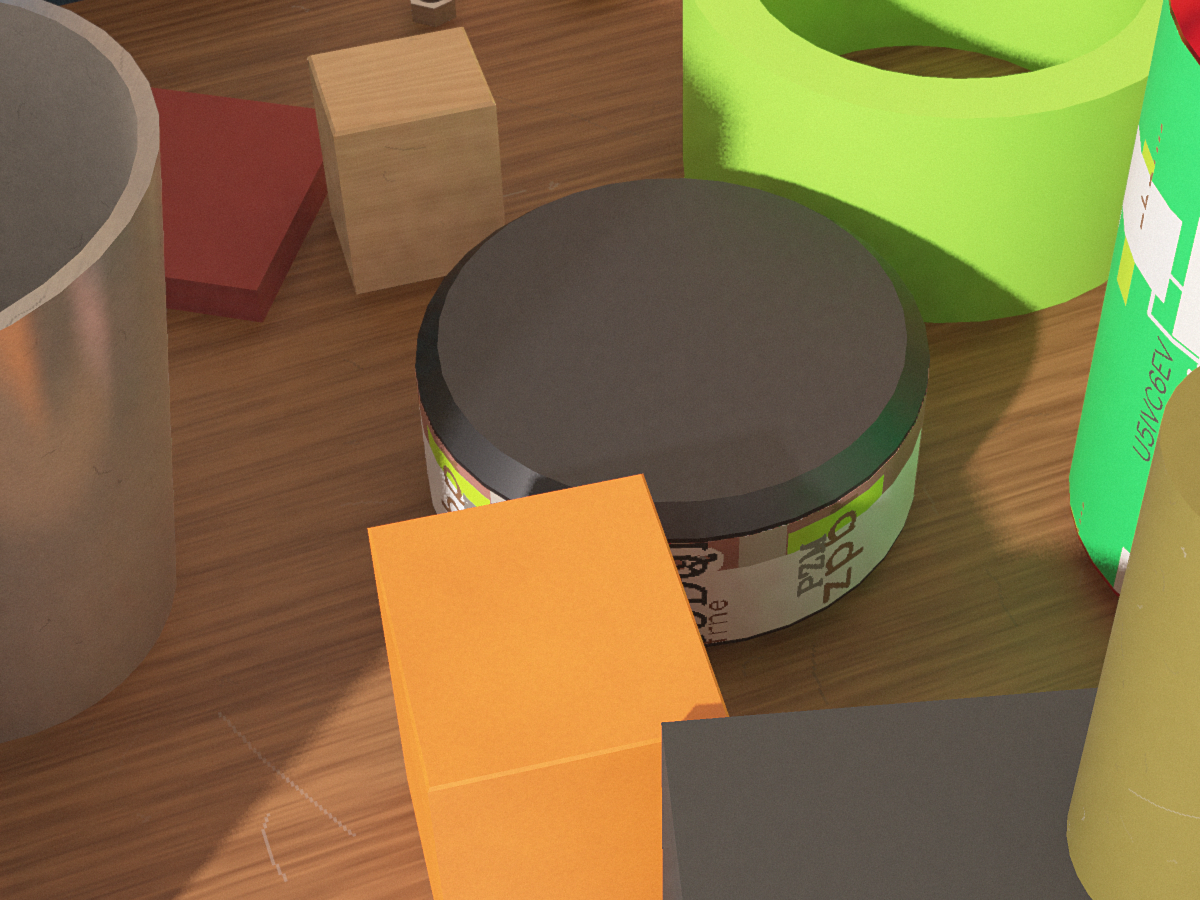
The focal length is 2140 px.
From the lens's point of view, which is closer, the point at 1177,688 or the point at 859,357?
the point at 1177,688

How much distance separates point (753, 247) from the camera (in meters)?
0.365

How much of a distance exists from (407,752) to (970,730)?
0.288 feet

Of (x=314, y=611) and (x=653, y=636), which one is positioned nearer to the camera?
(x=653, y=636)

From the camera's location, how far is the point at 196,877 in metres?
0.323

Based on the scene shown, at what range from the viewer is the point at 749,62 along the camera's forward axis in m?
0.380

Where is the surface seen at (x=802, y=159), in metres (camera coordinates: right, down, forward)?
(0.036, -0.052, 0.385)

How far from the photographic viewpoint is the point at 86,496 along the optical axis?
30.8 cm

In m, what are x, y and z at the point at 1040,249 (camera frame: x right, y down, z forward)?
(0.081, -0.037, 0.391)

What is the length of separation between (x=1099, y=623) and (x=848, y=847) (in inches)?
4.65

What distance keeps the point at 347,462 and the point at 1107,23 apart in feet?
0.578

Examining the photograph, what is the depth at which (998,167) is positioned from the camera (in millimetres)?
375

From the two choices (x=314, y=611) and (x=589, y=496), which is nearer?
(x=589, y=496)

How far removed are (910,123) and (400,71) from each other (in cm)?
9.5

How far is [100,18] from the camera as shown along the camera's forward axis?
47.6 cm

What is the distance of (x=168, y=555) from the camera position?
348mm

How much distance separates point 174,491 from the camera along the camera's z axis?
1.237 ft

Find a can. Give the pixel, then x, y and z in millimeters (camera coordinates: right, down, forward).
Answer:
[688,385], at (14, -10, 342)
